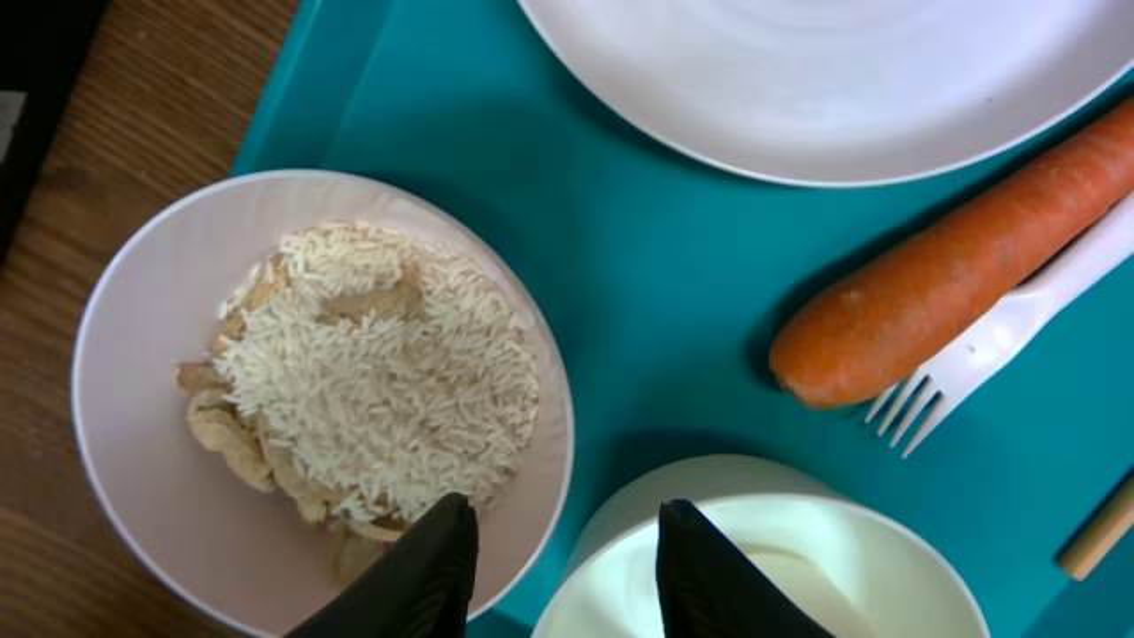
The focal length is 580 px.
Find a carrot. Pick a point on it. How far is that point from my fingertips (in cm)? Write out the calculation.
Where the fingertips would meet: pixel (563, 524), depth ≈ 9.5 cm
Carrot: pixel (879, 321), depth ≈ 14.5 cm
Forward = object depth - fingertip depth = 14.5 - 9.5 = 5.0 cm
Right of the fingertips ≈ 8.0 cm
Down from the fingertips ≈ -3.4 cm
Total distance = √(forward² + right² + down²) = √(5.0² + 8.0² + (-3.4)²) = 10.0 cm
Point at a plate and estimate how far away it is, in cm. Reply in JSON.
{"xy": [808, 91], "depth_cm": 15.6}
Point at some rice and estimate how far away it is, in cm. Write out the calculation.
Position in the image: (387, 390)
Edges: (277, 257), (502, 488)
Span in the image = √((502 - 277)² + (488 - 257)²) = 322 px
Actual span ≈ 9.1 cm
Depth = focal length × actual span / span in the image = 580 × 9.1 / 322 = 16.4 cm
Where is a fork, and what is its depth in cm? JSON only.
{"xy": [978, 353], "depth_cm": 16.3}
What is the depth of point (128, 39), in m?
0.166
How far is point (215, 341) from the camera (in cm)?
16.1
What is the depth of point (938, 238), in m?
0.150
